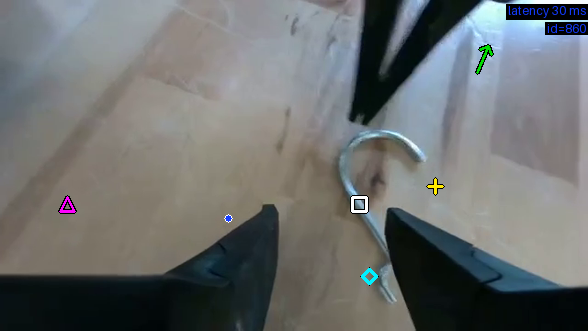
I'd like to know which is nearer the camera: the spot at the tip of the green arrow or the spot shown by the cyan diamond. Between the spot at the tip of the green arrow and the spot shown by the cyan diamond, the one more in the foreground is the spot shown by the cyan diamond.
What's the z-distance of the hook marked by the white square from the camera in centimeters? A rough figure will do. In camera coordinates, the hook marked by the white square has a depth of 13 centimetres.
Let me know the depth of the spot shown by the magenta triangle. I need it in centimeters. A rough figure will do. The camera sees the spot shown by the magenta triangle at a depth of 12 centimetres.
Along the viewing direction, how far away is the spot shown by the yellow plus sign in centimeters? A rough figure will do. Seen from the camera, the spot shown by the yellow plus sign lies at a depth of 14 centimetres.
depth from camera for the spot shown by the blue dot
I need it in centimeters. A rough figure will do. The distance between the lens and the spot shown by the blue dot is 13 centimetres.
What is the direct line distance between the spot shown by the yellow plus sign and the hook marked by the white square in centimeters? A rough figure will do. The distance of the spot shown by the yellow plus sign from the hook marked by the white square is about 4 centimetres.
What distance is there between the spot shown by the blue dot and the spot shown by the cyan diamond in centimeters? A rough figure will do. The actual distance between the spot shown by the blue dot and the spot shown by the cyan diamond is close to 6 centimetres.
